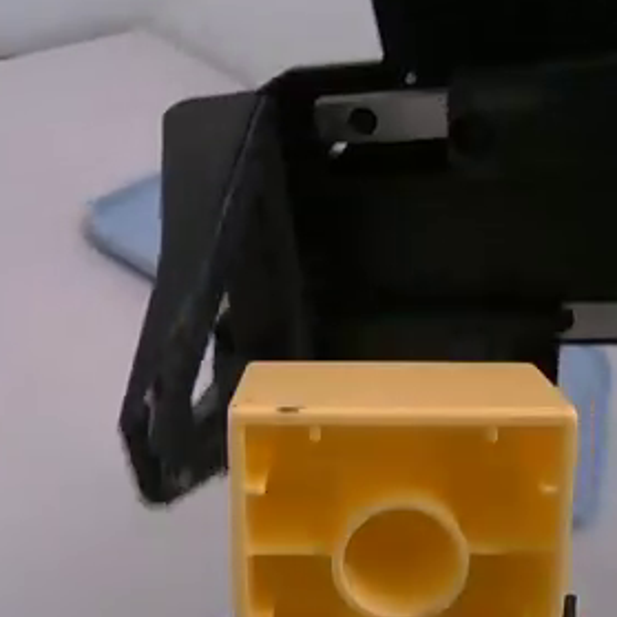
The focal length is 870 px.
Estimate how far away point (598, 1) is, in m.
0.15
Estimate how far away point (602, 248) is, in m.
0.16
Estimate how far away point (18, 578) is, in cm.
33.6
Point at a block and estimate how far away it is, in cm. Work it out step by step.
Location: (399, 492)
Opposite edges: (235, 607), (560, 607)
Size in the image = 560 - 235 = 325 px
Real size ≈ 3.1 cm
Distance from the camera = focal length · real size / size in the image = 870 · 3.1 / 325 = 8.3 cm
